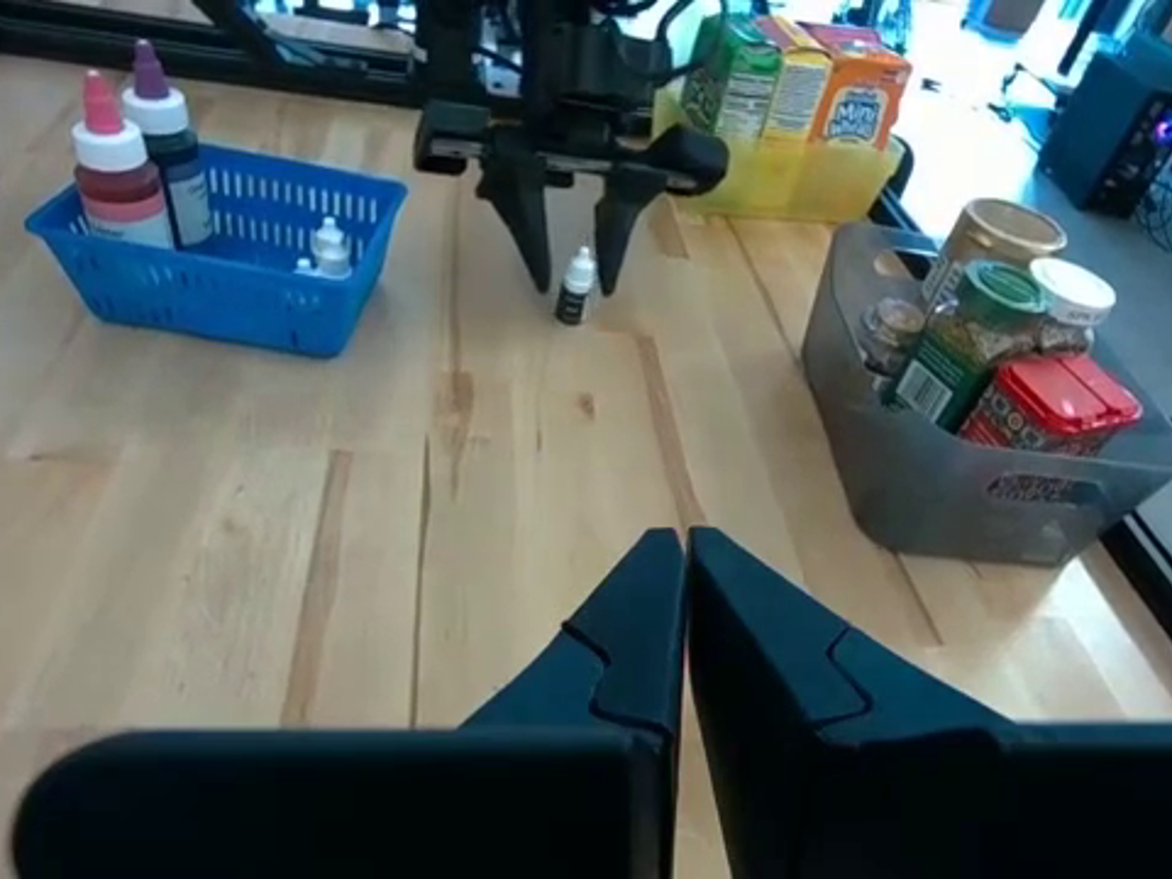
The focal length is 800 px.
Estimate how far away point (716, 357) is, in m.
0.489
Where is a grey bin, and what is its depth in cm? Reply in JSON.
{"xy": [924, 477], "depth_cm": 36.1}
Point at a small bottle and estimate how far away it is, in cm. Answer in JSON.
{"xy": [115, 172], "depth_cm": 35.8}
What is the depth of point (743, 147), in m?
0.598
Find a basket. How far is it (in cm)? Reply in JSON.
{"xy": [223, 291], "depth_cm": 38.4}
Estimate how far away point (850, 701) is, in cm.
6.1
